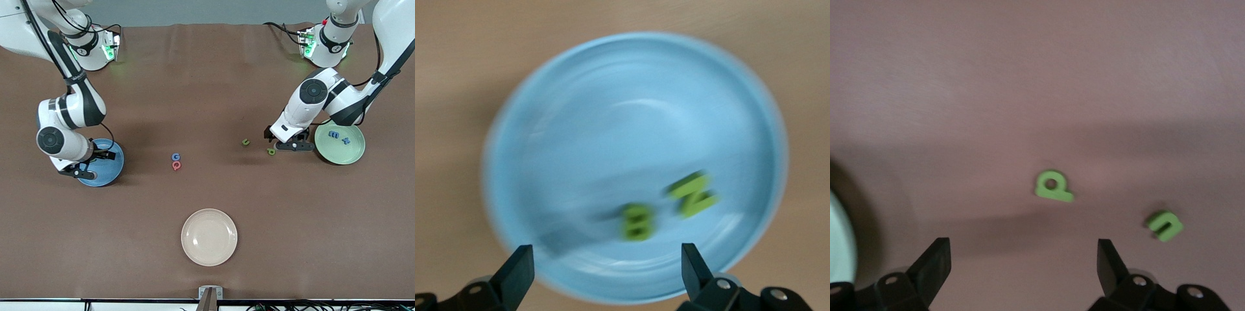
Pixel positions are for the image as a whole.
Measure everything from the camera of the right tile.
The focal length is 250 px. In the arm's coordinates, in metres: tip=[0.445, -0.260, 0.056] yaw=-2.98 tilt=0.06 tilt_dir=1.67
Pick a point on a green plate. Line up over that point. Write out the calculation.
Green plate: pixel (840, 240)
Spot straight below the gripper: (1028, 216)
Offset right in the image: about -0.150 m
Offset up in the image: about -0.008 m
Image right, in the arm's axes = (cos(yaw), sin(yaw)) = (cos(-2.98), sin(-2.98)) = (-0.987, -0.161)
Image up, in the arm's axes = (-sin(yaw), cos(yaw)) = (0.161, -0.987)
Move = offset right * image right + offset up * image up = -0.150 * (-0.987, -0.161) + (-0.008) * (0.161, -0.987) = (0.147, 0.032) m
New position = tip + move = (0.445, -0.260) + (0.147, 0.032) = (0.592, -0.228) m
Length of the move = sqrt(0.147^2 + 0.032^2) = 0.150 m
Lined up already (within 0.02 m)? 0.150 >= 0.02, so no
